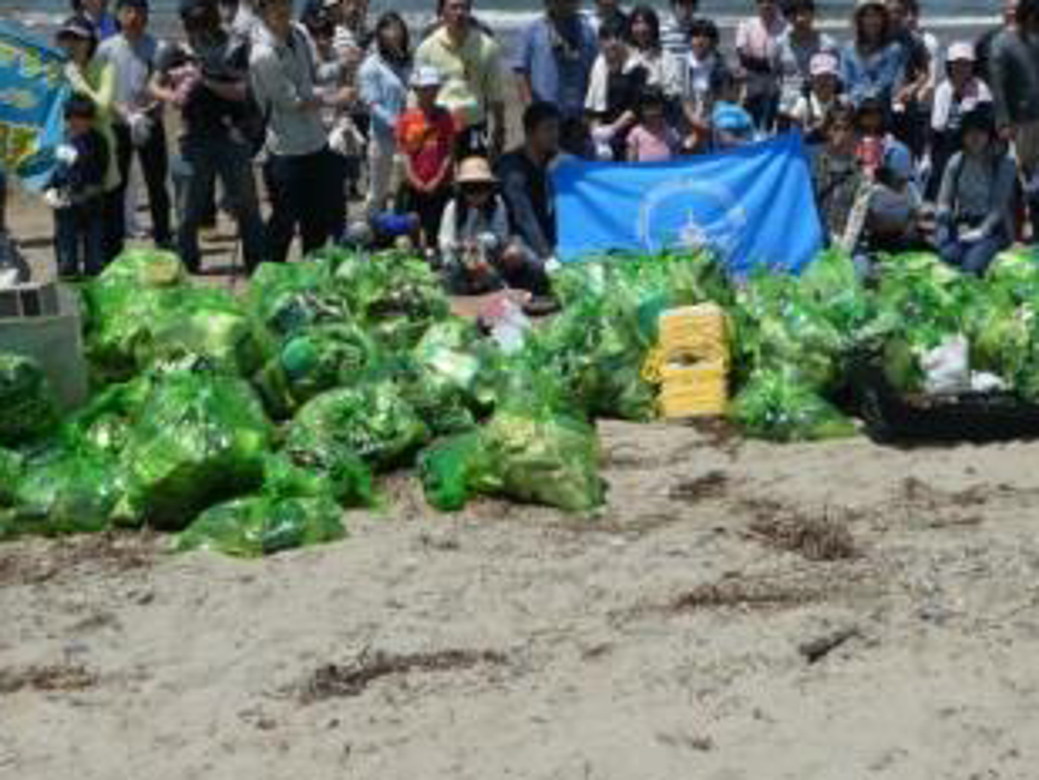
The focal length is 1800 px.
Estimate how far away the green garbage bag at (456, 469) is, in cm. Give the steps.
Endpoints: (419, 481), (491, 460)
True span ≈ 27.3 cm
Span in the image = √((491 - 419)² + (481 - 460)²) = 75 px
Depth = focal length · true span / span in the image = 1800 · 27.3 / 75 = 655.2 cm
